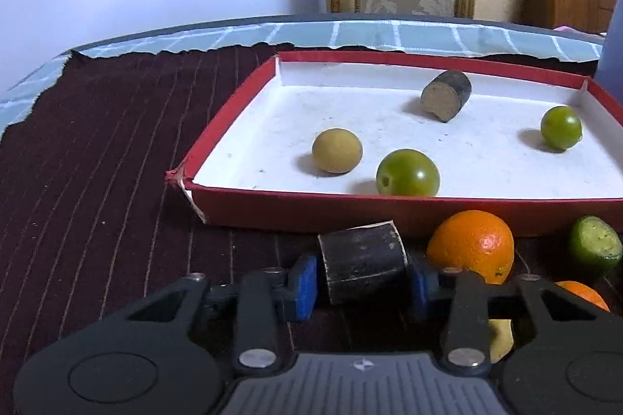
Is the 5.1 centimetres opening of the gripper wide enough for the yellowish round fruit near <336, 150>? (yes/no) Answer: yes
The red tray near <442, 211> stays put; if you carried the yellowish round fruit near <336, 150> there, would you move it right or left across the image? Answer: right
